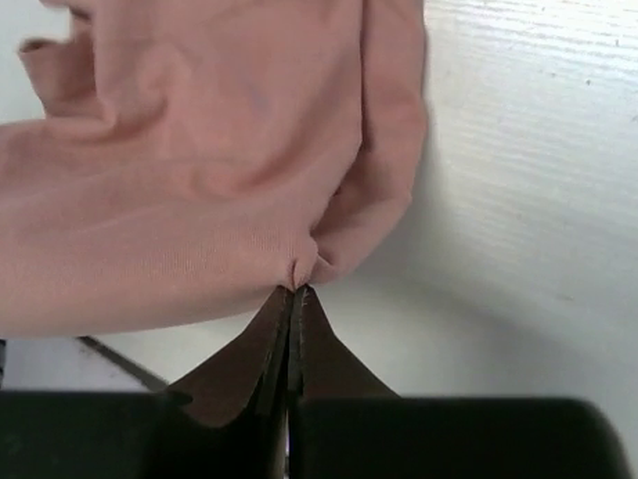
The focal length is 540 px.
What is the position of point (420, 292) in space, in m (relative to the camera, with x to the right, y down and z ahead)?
(0.051, 0.027, 0.272)

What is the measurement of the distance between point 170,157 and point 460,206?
148mm

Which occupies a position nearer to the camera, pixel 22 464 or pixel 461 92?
pixel 22 464

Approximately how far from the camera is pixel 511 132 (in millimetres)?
237

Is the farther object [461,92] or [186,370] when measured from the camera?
[186,370]

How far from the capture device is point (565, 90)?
0.224 m

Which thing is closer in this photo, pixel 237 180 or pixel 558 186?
pixel 558 186

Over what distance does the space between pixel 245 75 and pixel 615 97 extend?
0.167 m

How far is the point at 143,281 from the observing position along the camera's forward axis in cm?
20.4

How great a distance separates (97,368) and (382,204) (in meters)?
0.271

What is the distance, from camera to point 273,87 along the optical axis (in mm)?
261

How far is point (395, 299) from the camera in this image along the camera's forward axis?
0.279 metres

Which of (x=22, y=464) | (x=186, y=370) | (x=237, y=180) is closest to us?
(x=22, y=464)

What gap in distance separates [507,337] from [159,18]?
0.244 m

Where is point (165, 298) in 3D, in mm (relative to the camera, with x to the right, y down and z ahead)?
(-57, 22, 202)

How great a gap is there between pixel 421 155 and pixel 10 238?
183 millimetres

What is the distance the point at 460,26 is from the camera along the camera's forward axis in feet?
0.783

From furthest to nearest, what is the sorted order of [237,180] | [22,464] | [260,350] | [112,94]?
[112,94] > [237,180] > [260,350] > [22,464]

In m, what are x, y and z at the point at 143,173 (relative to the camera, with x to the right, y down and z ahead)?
(-0.086, -0.032, 0.265)

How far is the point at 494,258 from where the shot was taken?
0.822ft

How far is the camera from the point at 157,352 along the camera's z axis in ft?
1.219

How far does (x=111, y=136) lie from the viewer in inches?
11.57

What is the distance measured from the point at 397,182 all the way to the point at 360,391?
177mm
